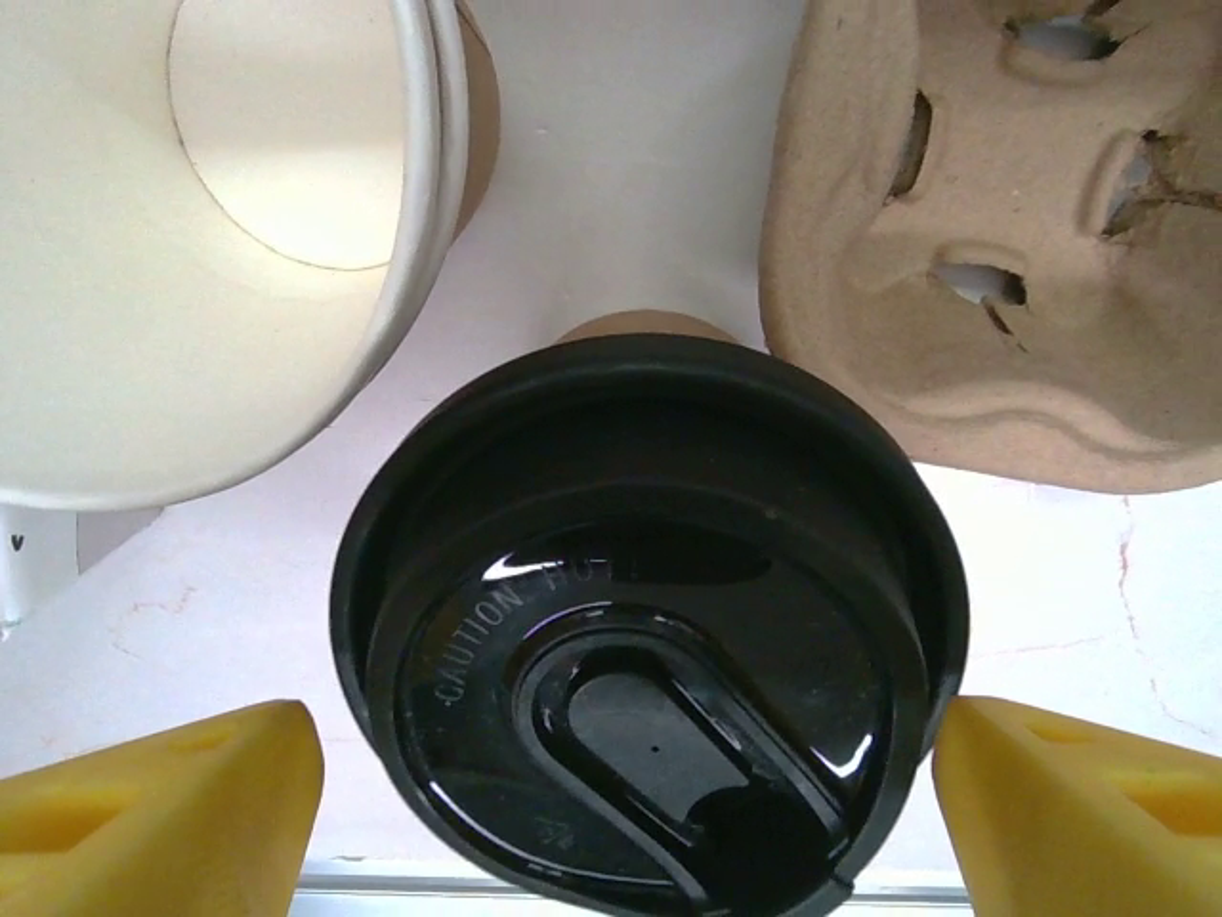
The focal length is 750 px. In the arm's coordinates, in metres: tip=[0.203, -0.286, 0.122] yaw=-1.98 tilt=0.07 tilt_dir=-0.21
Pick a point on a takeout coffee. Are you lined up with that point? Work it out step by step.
Takeout coffee: at (650, 631)
Where the gripper would land: (624, 737)
Offset right in the image ~ 0.004 m
Offset up in the image ~ 0.017 m
Image right, in the arm's axes = (cos(yaw), sin(yaw)) = (cos(-1.98), sin(-1.98)) = (-0.398, -0.917)
Image up, in the arm's axes = (-sin(yaw), cos(yaw)) = (0.917, -0.398)
Move = offset right * image right + offset up * image up = 0.004 * (-0.398, -0.917) + 0.017 * (0.917, -0.398) = (0.014, -0.010) m
Target = tip + move = (0.203, -0.286) + (0.014, -0.010) = (0.217, -0.296) m
Length of the move = sqrt(0.014**2 + (-0.010)**2) = 0.017 m
Lined up (within 0.02 m)? 0.017 < 0.02, so yes
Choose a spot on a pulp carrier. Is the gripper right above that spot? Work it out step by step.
Pulp carrier: at (993, 249)
Where the gripper would land: (624, 737)
Offset right in the image ~ 0.079 m
Offset up in the image ~ 0.047 m
Image right, in the arm's axes = (cos(yaw), sin(yaw)) = (cos(-1.98), sin(-1.98)) = (-0.398, -0.917)
Image up, in the arm's axes = (-sin(yaw), cos(yaw)) = (0.917, -0.398)
Move = offset right * image right + offset up * image up = 0.079 * (-0.398, -0.917) + 0.047 * (0.917, -0.398) = (0.012, -0.091) m
Target = tip + move = (0.203, -0.286) + (0.012, -0.091) = (0.215, -0.377) m
Length of the move = sqrt(0.012**2 + (-0.091)**2) = 0.092 m
Lined up (within 0.02 m)? 0.092 >= 0.02, so no
